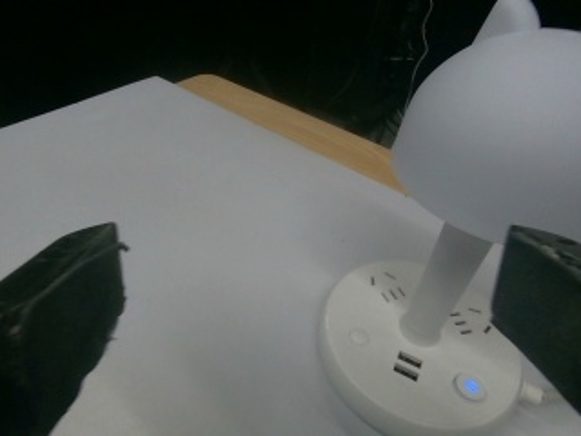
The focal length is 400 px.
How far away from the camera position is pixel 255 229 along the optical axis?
34.0 cm

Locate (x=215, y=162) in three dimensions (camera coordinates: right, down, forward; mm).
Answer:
(-80, -58, 410)

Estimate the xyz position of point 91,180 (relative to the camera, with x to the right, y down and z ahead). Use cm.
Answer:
(-19.4, -3.6, 37.2)

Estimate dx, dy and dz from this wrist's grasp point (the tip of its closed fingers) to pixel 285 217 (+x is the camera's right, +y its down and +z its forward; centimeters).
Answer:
(-0.7, -0.7, 24.3)

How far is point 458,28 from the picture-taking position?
1417 mm

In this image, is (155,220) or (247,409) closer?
(247,409)

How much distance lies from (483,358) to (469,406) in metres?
0.03

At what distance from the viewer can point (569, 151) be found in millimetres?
124

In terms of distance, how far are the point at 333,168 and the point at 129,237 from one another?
0.21 metres

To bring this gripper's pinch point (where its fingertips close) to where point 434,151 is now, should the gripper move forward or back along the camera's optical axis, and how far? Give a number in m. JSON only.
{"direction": "forward", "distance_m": 0.031}

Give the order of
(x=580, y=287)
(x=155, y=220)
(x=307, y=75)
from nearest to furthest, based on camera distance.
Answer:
(x=580, y=287) < (x=155, y=220) < (x=307, y=75)

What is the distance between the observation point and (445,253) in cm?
19.4

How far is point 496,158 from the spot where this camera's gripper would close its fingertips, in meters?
0.07

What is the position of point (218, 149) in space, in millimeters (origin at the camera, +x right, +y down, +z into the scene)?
(-79, -75, 428)

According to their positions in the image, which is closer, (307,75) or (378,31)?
(378,31)

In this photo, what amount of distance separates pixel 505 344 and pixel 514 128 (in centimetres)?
16.2

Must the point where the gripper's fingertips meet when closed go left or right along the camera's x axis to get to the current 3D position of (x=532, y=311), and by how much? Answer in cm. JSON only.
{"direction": "right", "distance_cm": 4.6}

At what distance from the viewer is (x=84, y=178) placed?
0.37 m

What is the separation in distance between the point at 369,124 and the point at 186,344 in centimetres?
156.9

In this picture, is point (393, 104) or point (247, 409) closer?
point (247, 409)

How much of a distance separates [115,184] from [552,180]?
35.1 cm

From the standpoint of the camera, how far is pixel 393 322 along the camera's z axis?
0.24 meters

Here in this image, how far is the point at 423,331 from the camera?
22.8 centimetres

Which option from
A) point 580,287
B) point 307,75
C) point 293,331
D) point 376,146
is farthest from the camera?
point 307,75

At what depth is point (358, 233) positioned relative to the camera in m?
0.35

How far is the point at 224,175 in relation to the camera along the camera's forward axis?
39.5 centimetres
